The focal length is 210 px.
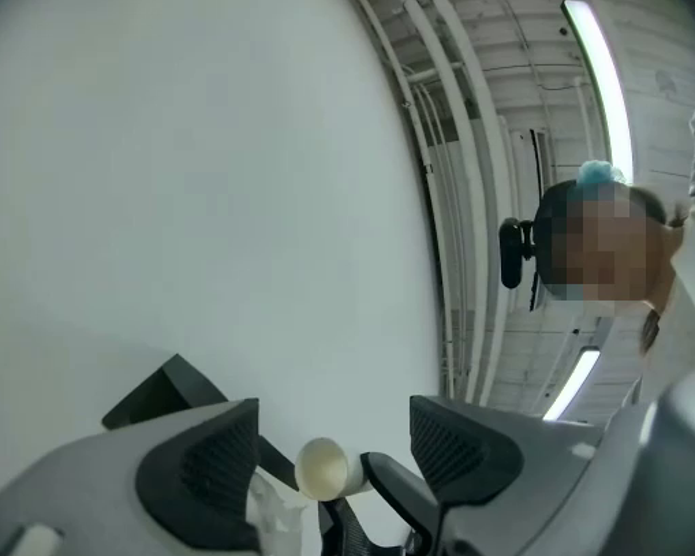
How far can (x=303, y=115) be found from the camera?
347mm

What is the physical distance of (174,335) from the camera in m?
0.157

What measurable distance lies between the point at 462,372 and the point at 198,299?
92.24 inches

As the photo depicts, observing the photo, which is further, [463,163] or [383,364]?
[463,163]

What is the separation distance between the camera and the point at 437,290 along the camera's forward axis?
1.623 metres

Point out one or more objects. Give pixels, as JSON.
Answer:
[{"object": "white paper scrap", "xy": [277, 521]}]

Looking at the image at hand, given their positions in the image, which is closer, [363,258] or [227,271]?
[227,271]

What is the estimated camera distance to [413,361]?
90.8 centimetres

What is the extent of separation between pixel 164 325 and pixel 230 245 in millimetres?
113

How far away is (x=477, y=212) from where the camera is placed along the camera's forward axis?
1.203 m

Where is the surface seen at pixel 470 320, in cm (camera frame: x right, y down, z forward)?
(107.6, 34.9, 163.4)

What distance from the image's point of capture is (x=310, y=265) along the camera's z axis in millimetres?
337

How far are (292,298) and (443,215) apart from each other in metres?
1.419

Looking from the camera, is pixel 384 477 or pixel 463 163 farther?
pixel 463 163

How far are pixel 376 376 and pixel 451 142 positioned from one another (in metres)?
1.438

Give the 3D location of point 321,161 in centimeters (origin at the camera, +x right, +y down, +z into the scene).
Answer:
(-4.9, -23.1, 38.5)

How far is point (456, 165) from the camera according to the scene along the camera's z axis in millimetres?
1213

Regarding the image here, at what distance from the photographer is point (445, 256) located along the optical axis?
4.602ft
